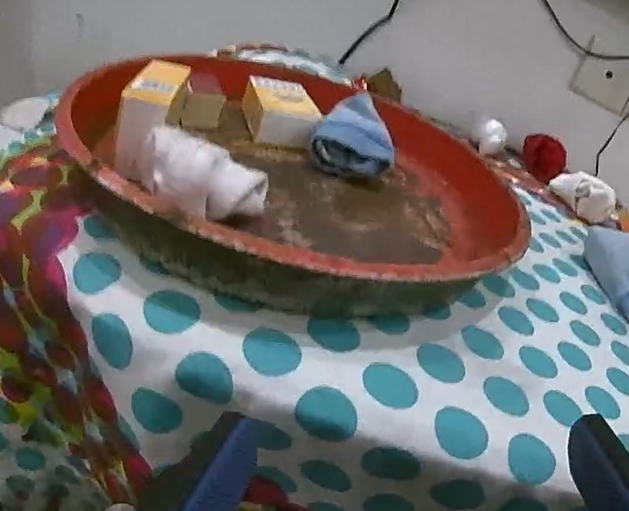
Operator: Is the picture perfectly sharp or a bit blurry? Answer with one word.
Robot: Blurry
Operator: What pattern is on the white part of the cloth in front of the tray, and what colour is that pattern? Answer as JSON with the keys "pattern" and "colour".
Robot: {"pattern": "polka dots", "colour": "teal"}
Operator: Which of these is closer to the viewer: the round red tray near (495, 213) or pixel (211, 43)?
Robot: The round red tray near (495, 213)
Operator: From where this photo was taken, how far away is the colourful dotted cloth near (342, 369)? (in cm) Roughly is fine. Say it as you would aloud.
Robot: Nineteen centimetres
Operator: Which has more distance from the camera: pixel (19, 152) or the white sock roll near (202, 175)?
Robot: Pixel (19, 152)
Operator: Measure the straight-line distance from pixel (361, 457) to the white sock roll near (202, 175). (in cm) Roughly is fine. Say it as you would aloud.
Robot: Fifteen centimetres
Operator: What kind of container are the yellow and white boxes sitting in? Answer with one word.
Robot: Tray
